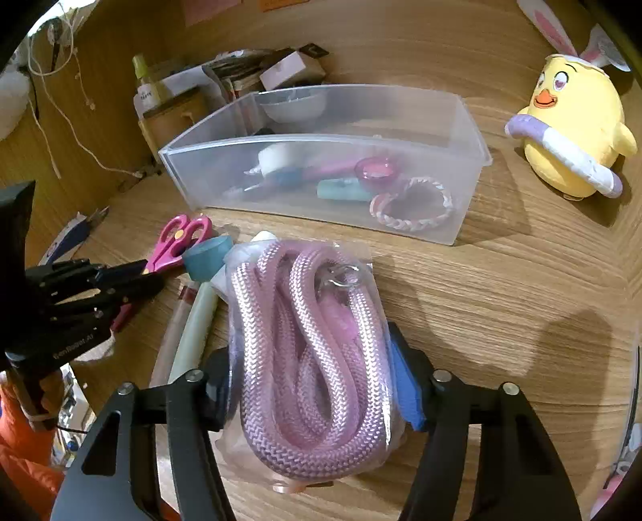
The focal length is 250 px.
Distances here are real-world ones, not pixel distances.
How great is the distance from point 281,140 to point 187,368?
0.480ft

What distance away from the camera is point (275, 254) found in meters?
0.115

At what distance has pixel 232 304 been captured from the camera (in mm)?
98

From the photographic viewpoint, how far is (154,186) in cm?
31.5

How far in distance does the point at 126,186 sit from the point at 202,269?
0.382m

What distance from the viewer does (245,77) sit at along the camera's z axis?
267 mm

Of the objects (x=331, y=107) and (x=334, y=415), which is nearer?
(x=334, y=415)

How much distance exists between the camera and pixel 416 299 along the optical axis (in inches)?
5.48

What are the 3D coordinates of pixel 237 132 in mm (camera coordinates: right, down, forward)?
(-97, -165, 263)

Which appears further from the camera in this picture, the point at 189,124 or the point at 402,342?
the point at 189,124

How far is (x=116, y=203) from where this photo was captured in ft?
1.062

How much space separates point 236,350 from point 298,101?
0.286 meters

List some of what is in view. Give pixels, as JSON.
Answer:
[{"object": "bagged rope", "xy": [312, 360]}]

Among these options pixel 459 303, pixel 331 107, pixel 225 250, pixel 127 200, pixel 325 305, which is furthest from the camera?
pixel 127 200

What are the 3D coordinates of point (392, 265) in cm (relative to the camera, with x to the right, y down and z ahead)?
(5.0, -0.1, 15.8)

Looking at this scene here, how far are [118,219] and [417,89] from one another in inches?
16.92

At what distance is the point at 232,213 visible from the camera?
8.75 inches

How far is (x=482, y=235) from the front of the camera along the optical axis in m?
0.160
